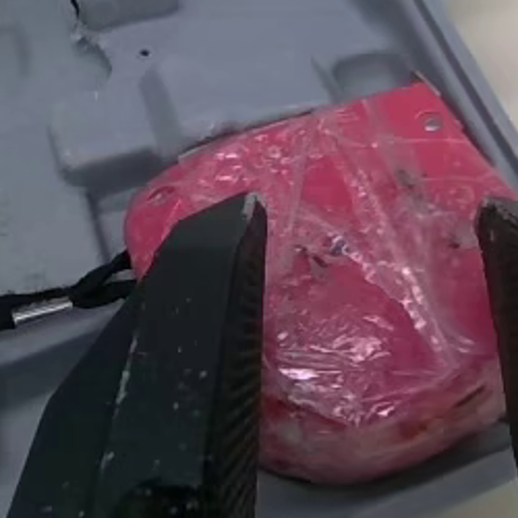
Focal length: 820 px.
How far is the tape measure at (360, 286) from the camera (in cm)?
12.6
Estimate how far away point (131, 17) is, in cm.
15.9
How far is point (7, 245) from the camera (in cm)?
13.6
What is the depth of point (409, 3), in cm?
16.1
